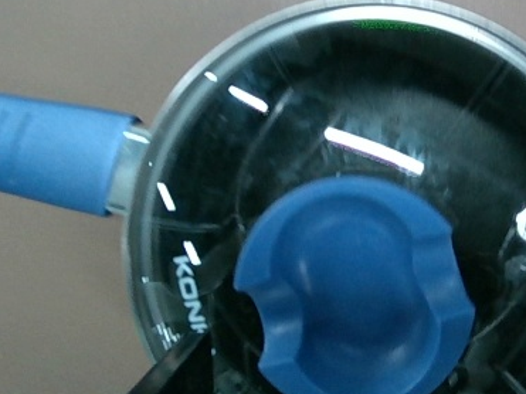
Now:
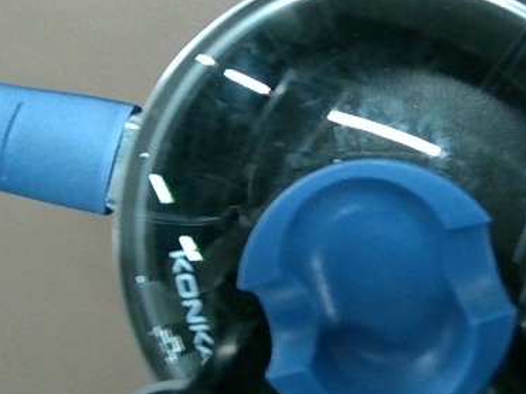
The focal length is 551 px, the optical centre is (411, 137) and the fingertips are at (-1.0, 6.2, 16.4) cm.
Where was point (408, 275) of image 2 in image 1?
[382, 278]
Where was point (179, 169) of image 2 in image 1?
[182, 182]
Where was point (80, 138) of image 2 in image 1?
[83, 146]
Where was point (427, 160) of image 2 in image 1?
[404, 176]
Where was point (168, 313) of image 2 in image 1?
[170, 313]
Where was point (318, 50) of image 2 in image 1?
[315, 70]
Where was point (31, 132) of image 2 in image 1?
[39, 140]
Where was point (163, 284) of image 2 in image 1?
[167, 285]
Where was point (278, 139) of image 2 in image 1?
[272, 157]
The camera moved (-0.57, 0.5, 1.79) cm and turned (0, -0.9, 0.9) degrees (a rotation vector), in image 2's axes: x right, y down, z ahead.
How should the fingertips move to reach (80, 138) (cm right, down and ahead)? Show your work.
Same point in image 1: (83, 146)
Lens distortion: small
Without the rotation = (83, 146) rotated by (0, 0.9, -0.9) degrees = (95, 151)
Parallax in x = 95 - 80 = 15 px
Pixels from centre = 95 - 411 = -316 px
Depth = (focal length × move right - pixels from centre × move ahead) / parallax = (551 × (-0.57) - (-316) × 1.79) / 15 = (-314.07 - (-565.64)) / 15 = 251.57 / 15 = 16.8 cm
Right of the camera = (x - centre x) × depth / focal length = (80 - 411) × 16.8 / 551 = -10.1 cm
Down from the camera = (y - centre y) × depth / focal length = (138 - 137) × 16.8 / 551 = 0.0 cm
Offset = (right, down, depth) - fingertips = (-10.1, 0.0, 16.8) - (-1.0, 6.2, 16.4) = (-9.1, -6.2, 0.4) cm
Is that point where the fingertips would close? no
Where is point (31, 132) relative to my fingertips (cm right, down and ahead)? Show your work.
Same point in image 1: (39, 140)
Lens distortion: small, but the point shifts too little to triangulate reliably
Depth ≈ 17.5 cm
Right of the camera = (x - centre x) × depth / focal length = (31 - 411) × 17.5 / 551 = -12.1 cm
Down from the camera = (y - centre y) × depth / focal length = (132 - 137) × 17.5 / 551 = -0.2 cm
Offset = (right, down, depth) - fingertips = (-12.1, -0.2, 17.5) - (-1.0, 6.2, 16.4) = (-11.1, -6.4, 1.1) cm
Is that point where the fingertips would close? no
